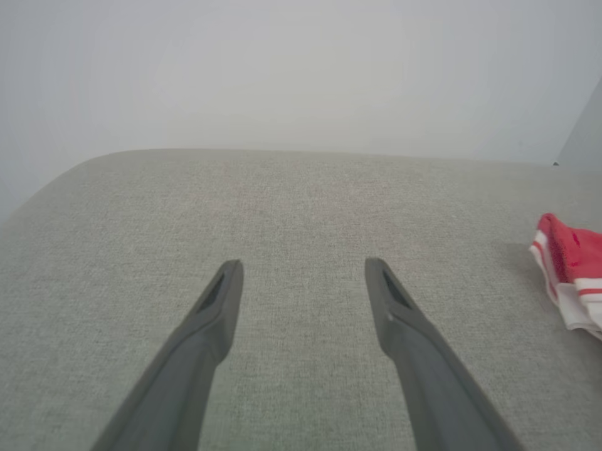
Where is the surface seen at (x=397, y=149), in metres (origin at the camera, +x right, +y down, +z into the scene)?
(0.207, -0.165, 0.654)

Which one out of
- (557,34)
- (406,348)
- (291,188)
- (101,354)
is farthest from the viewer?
(557,34)

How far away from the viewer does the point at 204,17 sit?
1.692 ft

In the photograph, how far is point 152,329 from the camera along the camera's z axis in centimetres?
19.9

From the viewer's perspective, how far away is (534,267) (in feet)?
0.77

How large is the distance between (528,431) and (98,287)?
28.5 centimetres

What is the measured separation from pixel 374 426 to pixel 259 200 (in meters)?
0.22

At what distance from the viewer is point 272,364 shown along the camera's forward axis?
18.1 cm

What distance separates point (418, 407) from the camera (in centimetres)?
6.3

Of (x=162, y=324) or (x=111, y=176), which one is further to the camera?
(x=111, y=176)

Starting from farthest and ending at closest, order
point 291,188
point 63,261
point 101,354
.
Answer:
point 291,188, point 63,261, point 101,354

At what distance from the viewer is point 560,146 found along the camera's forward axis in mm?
642

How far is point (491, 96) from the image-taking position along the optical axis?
0.58m

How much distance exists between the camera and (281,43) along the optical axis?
539mm

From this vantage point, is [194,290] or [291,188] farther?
[291,188]

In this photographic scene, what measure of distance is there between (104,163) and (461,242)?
43.3cm

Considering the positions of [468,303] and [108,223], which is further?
[108,223]

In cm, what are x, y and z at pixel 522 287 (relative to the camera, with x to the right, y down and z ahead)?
(16.2, 4.6, 21.9)

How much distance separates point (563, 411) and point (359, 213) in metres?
0.19

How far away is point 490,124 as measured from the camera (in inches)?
24.31

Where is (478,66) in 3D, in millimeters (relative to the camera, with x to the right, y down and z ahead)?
(332, -299, 552)

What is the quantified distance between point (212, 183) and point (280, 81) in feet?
1.09

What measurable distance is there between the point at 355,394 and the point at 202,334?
0.13 metres
